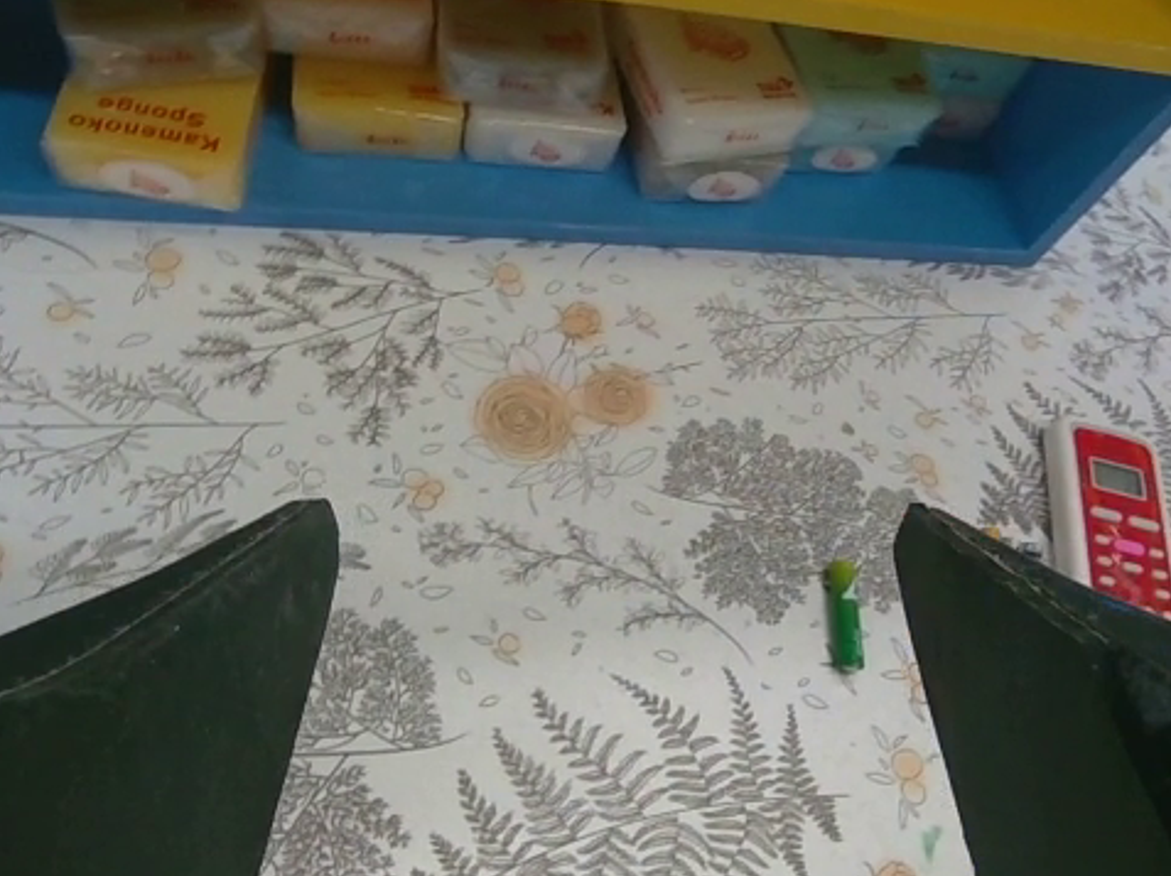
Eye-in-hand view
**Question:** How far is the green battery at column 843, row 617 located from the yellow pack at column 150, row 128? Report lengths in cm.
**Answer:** Approx. 32.5 cm

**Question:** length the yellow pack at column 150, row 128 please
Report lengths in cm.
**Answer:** Approx. 6.9 cm

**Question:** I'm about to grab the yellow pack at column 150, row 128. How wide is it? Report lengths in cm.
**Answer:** Approx. 4.5 cm

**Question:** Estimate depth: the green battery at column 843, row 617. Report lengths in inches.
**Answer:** Approx. 14.7 in

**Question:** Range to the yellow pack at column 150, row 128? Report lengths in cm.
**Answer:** Approx. 36.3 cm

